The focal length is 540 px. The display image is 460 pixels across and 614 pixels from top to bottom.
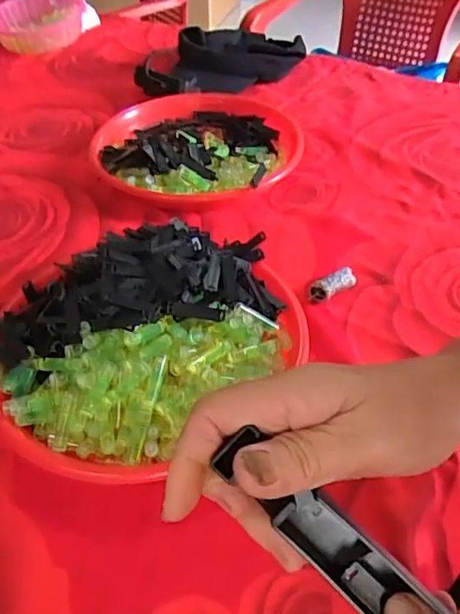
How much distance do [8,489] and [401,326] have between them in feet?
1.110

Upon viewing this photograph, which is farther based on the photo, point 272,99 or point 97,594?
point 272,99

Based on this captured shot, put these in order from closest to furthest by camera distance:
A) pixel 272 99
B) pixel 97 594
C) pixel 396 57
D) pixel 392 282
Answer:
pixel 97 594, pixel 392 282, pixel 272 99, pixel 396 57

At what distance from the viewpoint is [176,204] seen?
586 mm

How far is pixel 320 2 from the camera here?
1390 millimetres

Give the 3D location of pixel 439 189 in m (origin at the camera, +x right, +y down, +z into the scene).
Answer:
(0.241, -0.134, 0.624)

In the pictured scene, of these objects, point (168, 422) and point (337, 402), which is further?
point (168, 422)

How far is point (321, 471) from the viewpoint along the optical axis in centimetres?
21.8

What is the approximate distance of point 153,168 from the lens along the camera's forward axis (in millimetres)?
597

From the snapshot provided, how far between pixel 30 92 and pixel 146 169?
339 millimetres

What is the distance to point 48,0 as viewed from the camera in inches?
37.85

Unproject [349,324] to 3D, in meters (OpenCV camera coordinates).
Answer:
(0.104, 0.015, 0.469)

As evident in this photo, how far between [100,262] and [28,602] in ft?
0.788

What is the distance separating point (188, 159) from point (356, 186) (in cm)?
19.7

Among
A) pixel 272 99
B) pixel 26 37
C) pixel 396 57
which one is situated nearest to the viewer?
pixel 272 99

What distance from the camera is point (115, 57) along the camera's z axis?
90.8cm

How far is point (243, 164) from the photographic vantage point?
618 mm

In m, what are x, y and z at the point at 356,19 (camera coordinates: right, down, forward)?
(0.347, -0.786, 1.503)

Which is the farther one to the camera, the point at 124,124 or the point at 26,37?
the point at 26,37

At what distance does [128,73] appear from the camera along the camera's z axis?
2.807 ft

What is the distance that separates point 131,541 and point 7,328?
0.199 meters

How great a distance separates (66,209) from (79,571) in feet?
1.283

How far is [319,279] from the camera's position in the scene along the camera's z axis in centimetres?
50.0
